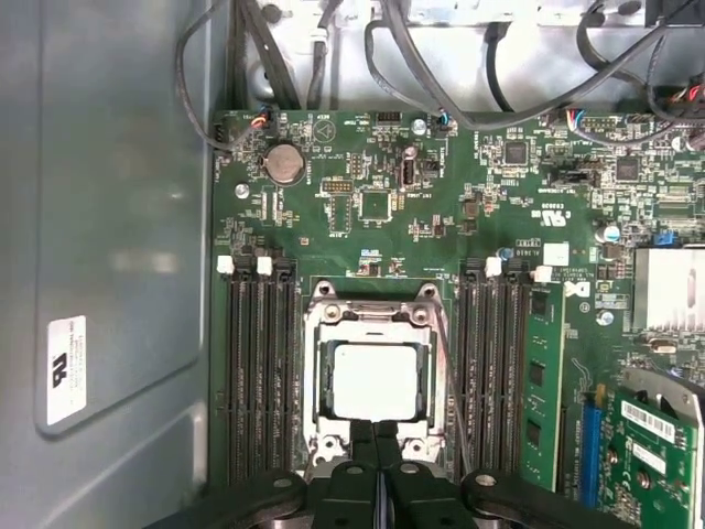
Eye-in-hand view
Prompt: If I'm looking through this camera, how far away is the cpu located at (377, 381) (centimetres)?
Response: Roughly 22.7 centimetres.

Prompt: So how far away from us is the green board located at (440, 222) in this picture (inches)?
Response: Roughly 9.2 inches.

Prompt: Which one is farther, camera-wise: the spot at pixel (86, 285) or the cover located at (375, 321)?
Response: The cover located at (375, 321).

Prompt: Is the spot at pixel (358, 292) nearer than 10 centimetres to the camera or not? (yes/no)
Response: No.

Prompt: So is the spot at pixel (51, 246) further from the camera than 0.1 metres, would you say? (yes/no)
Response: Yes.

